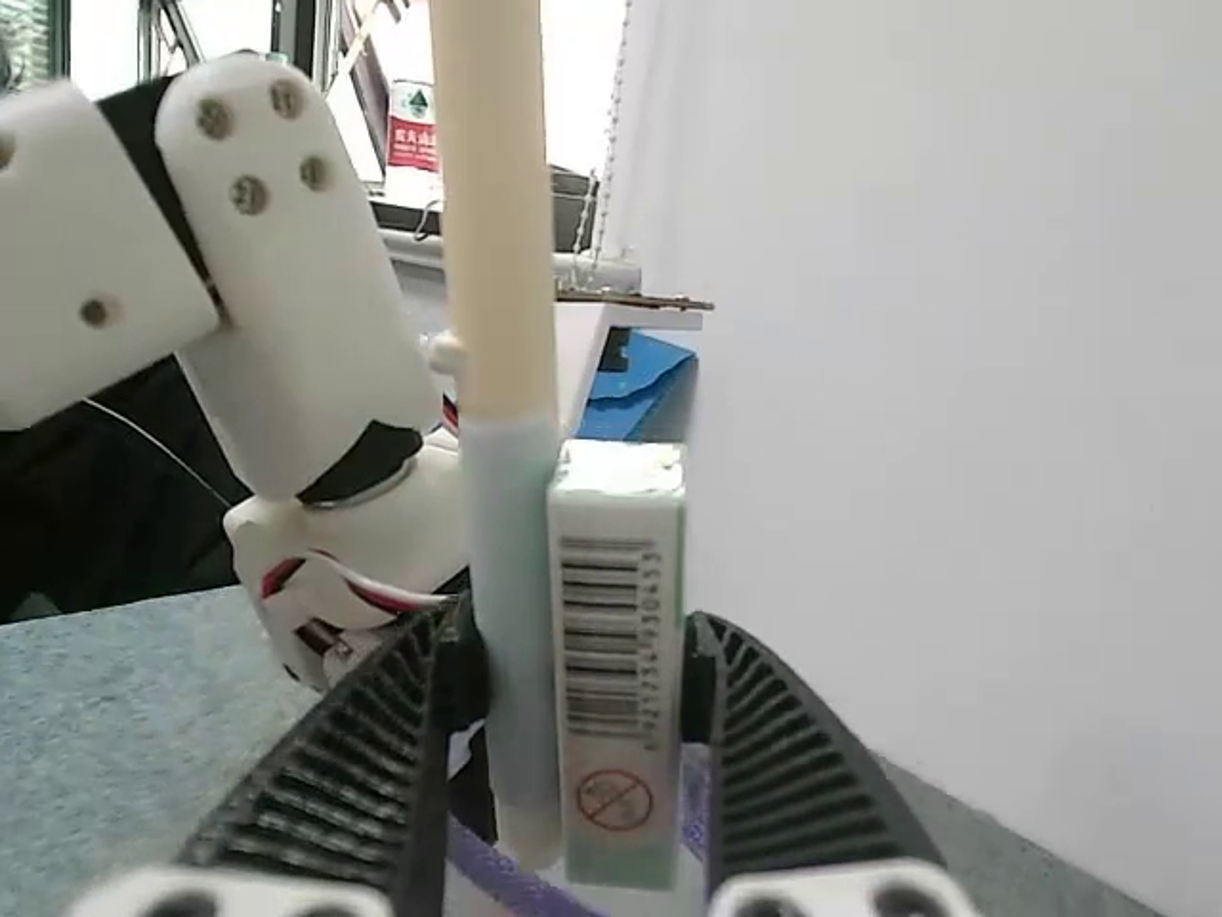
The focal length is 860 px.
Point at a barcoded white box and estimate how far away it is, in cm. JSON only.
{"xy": [617, 491], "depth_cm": 10.6}
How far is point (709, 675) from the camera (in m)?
0.114
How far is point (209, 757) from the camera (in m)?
0.458
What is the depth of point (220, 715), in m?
0.494
